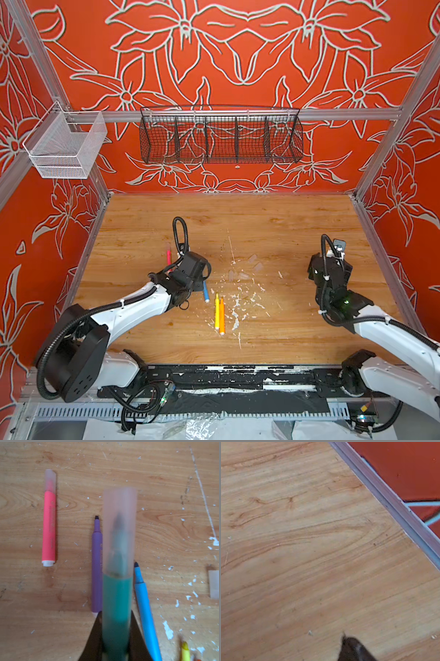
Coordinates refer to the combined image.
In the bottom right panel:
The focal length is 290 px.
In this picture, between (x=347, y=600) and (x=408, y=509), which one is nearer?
(x=347, y=600)

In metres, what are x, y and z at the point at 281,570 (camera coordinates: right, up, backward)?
(-0.048, -0.017, -0.293)

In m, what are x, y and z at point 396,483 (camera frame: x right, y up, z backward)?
(0.090, 0.095, -0.465)

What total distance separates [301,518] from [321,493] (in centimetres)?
4.9

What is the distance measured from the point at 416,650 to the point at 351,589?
6.5 cm

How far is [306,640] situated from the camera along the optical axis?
268mm

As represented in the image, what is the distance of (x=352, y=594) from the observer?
1.004 ft

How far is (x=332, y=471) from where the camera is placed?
0.389m

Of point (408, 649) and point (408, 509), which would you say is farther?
point (408, 509)

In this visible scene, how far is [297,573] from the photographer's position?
0.297 m

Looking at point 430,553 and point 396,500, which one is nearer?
point 430,553

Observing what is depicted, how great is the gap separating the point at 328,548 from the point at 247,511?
93mm

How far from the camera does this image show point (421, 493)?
444 millimetres

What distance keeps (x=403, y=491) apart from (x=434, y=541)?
7.4 cm

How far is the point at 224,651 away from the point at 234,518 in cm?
12.5

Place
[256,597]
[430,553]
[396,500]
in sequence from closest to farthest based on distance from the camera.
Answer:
1. [256,597]
2. [430,553]
3. [396,500]

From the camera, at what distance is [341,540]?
0.336m

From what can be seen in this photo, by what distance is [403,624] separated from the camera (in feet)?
1.013

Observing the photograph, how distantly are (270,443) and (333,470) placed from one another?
91 millimetres

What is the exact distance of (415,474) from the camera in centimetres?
43.8

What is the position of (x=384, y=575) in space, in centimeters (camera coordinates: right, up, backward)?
(4.8, -1.9, -32.9)

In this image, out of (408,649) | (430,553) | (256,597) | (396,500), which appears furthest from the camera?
(396,500)

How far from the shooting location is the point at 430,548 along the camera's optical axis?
39.1cm
